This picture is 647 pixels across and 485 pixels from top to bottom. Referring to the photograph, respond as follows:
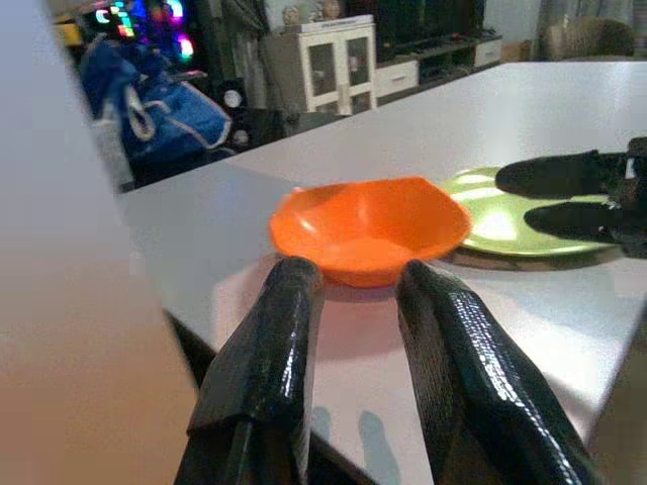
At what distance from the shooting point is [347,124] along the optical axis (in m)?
0.90

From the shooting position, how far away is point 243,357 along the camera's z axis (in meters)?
0.07

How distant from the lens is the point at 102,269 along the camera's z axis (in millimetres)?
176

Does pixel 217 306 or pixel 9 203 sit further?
pixel 217 306

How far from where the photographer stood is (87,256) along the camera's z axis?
0.558 feet

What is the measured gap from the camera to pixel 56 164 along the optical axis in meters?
0.15

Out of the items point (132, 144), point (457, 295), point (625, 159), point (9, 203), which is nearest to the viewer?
point (457, 295)

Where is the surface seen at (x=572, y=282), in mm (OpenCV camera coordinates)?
(209, 34, 351)

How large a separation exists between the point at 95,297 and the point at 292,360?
0.15 metres

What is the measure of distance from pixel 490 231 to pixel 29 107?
39.1 centimetres

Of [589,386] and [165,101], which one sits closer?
[589,386]

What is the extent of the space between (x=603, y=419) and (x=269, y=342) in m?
0.27

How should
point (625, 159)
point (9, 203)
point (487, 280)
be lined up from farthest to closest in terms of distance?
point (487, 280) → point (625, 159) → point (9, 203)

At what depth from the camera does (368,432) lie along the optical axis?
0.823 feet

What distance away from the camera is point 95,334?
18.1 cm

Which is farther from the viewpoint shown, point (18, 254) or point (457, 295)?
point (18, 254)

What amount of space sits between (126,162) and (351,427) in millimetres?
670

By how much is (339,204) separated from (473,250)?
145 mm

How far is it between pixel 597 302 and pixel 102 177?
0.35m

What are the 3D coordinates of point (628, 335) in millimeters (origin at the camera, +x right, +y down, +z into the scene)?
(215, 67, 294)

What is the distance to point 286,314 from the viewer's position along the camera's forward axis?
72 mm

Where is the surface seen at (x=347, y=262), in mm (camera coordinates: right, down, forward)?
(19, 19, 405)

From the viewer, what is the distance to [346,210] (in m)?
0.44
